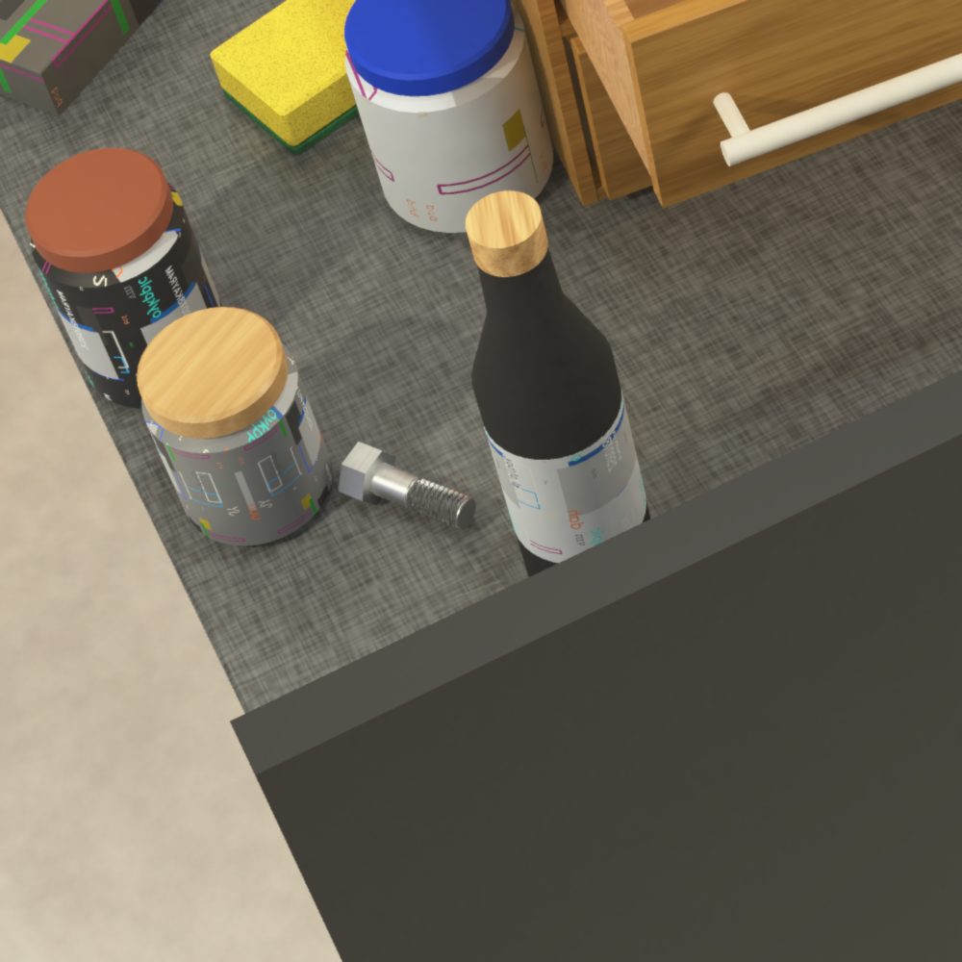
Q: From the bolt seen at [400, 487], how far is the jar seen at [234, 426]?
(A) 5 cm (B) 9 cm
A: B
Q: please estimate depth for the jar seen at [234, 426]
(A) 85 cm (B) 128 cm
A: B
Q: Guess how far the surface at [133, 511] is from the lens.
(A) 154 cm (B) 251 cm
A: B
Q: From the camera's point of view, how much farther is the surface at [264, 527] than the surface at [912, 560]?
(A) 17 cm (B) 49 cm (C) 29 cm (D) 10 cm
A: B
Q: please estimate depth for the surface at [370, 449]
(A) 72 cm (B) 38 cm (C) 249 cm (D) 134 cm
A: D
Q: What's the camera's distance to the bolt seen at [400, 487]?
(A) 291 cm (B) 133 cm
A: B
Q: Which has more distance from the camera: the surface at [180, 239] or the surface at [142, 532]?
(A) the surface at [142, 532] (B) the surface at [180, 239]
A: A
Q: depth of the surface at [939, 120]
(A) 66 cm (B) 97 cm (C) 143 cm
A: C
